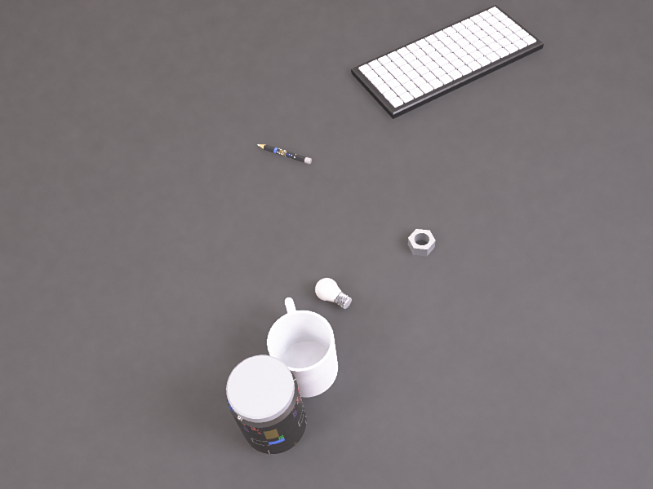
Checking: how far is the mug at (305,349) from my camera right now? About 82.5 cm from the camera.
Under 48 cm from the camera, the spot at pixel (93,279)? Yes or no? No.
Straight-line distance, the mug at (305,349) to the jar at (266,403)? Somewhere around 16.3 cm.
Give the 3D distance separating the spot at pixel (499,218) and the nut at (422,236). It's about 11.6 cm.
